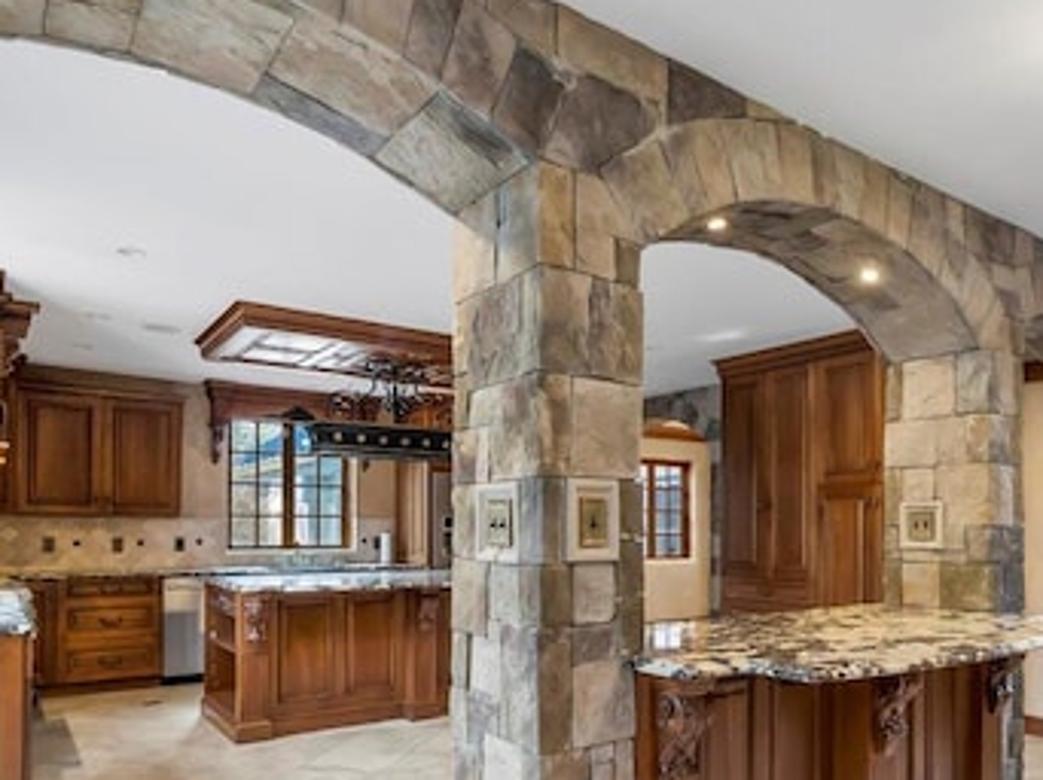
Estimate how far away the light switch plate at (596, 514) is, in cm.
201.2
